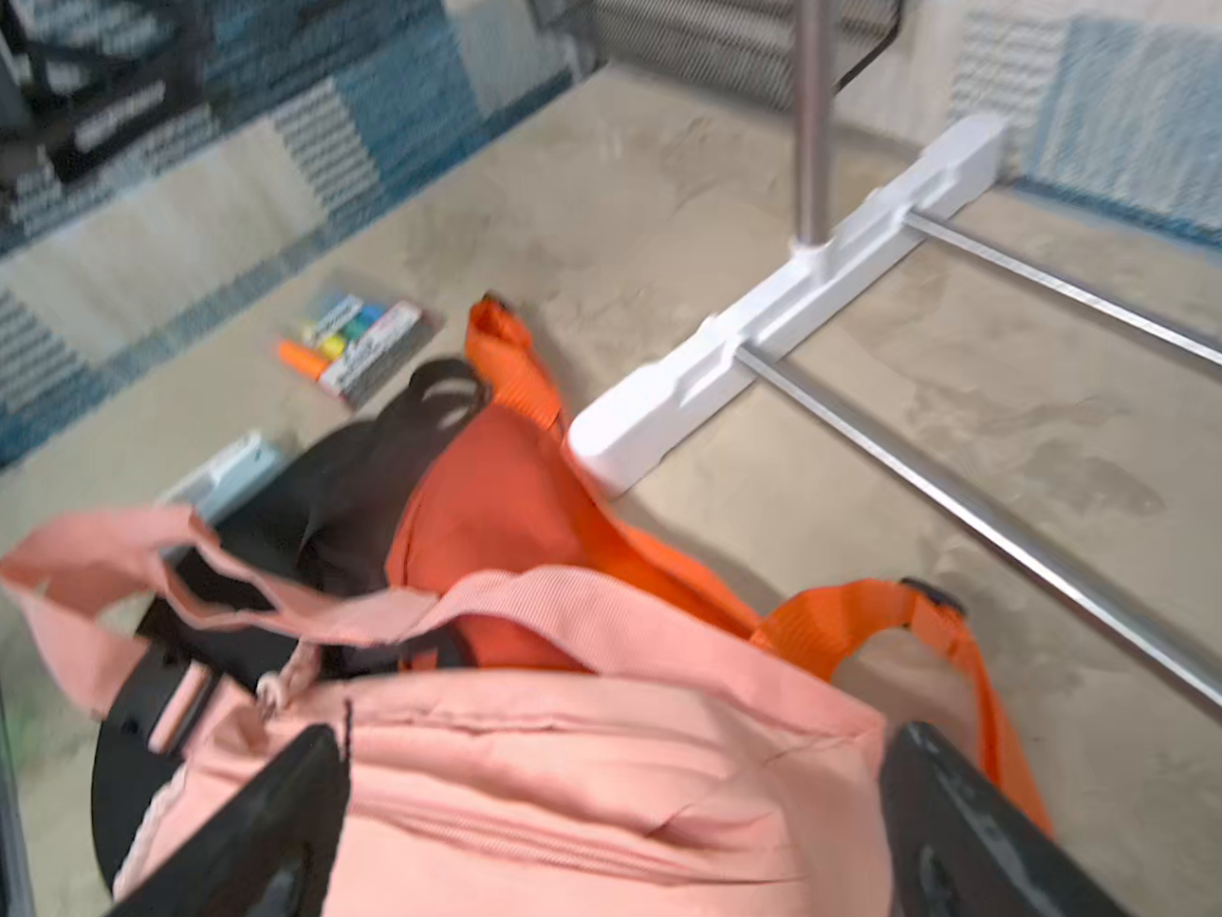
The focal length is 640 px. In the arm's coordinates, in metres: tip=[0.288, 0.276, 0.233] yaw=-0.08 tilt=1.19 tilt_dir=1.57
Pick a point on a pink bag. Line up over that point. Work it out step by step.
Pink bag: pixel (631, 818)
Spot straight below the gripper: (695, 884)
Gap right in the image ≈ -0.020 m
Gap up in the image ≈ 0.016 m
Image right, in the arm's axes = (cos(yaw), sin(yaw)) = (cos(-0.08), sin(-0.08)) = (0.997, -0.080)
Image up, in the arm's axes = (-sin(yaw), cos(yaw)) = (0.080, 0.997)
Move = gap right · image right + gap up · image up = -0.020 · (0.997, -0.080) + 0.016 · (0.080, 0.997) = (-0.019, 0.018) m
New position = tip + move = (0.288, 0.276) + (-0.019, 0.018) = (0.269, 0.294) m
Distance to move = √((-0.019)² + 0.018²) = 0.026 m
Lined up before moving (within 0.02 m)? 0.026 ≥ 0.02, so no
